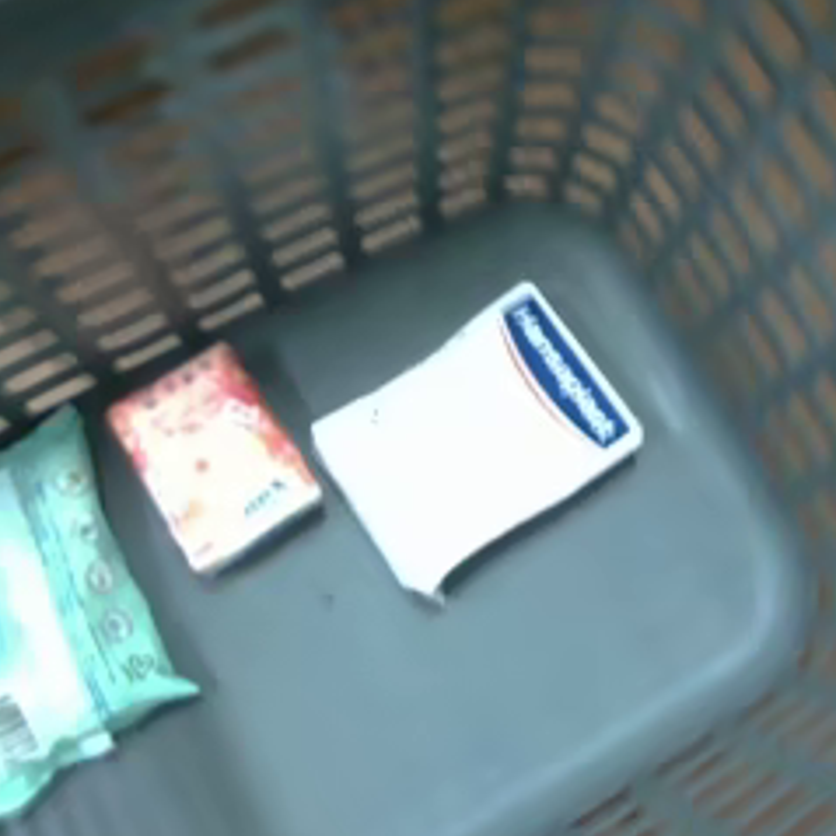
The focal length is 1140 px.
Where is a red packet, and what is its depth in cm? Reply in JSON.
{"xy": [218, 459], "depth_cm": 42.8}
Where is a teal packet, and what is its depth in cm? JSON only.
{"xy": [1, 536], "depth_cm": 41.0}
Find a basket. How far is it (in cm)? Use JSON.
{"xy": [550, 8], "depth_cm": 36.8}
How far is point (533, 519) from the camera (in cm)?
46.1
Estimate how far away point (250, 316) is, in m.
0.465
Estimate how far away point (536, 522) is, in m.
0.461
